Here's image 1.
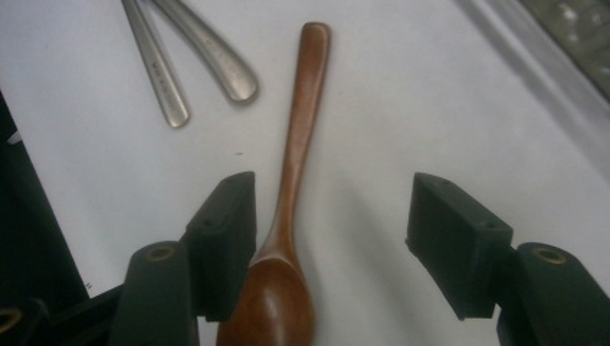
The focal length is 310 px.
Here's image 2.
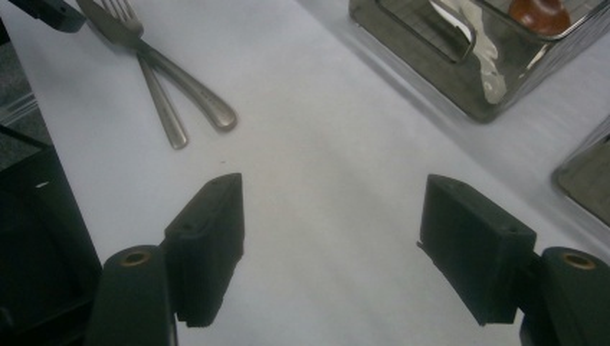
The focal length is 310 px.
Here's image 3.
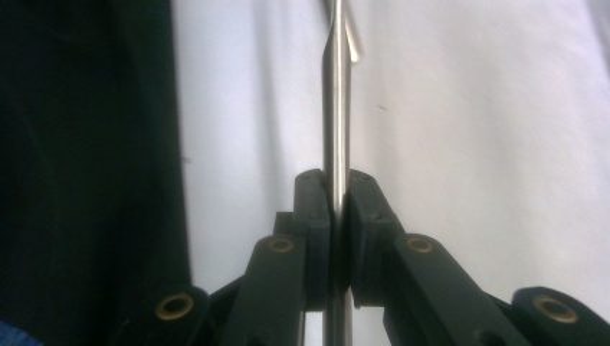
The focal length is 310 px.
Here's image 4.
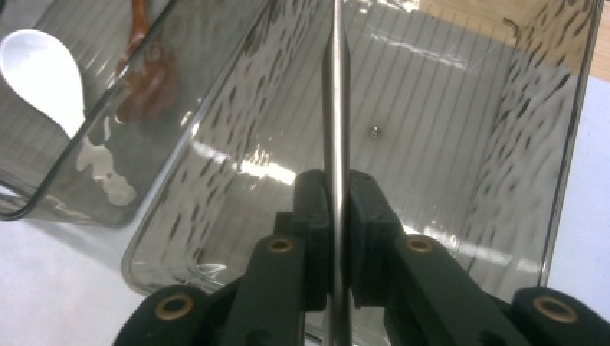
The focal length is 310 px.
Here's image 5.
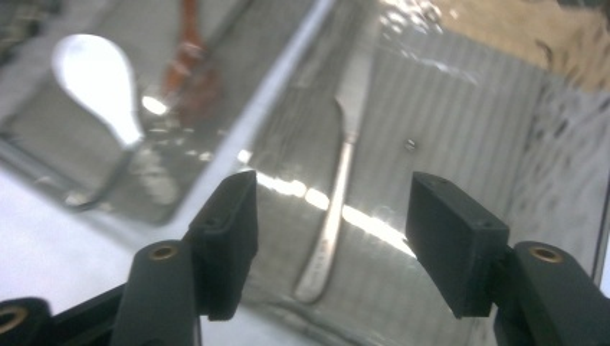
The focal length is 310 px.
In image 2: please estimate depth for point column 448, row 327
About 6.7 inches.
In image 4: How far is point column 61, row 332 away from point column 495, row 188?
Around 10.7 inches, point to point.
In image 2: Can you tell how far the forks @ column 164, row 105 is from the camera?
Estimated at 9.8 inches.
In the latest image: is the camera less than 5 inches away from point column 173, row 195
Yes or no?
No
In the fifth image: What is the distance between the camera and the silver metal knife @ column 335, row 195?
It's 8.3 inches away.
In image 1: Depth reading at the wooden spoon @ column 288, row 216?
It's about 5.6 inches away.
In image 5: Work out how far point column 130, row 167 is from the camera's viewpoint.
Depth: 5.7 inches.
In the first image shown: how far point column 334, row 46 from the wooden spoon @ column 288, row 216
Approximately 3.6 inches.
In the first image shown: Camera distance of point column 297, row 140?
Point column 297, row 140 sits about 5.9 inches away.
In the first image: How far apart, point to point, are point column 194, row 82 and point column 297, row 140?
Roughly 2.7 inches.
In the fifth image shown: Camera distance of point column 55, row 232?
It's about 8.2 inches away.
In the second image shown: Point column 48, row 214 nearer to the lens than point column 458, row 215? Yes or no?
No
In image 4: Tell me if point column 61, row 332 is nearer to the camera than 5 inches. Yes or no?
No
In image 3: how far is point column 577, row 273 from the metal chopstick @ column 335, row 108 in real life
About 6.2 inches.
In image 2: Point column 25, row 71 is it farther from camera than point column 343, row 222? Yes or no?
Yes
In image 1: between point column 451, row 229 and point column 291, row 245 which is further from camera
Point column 291, row 245 is further.
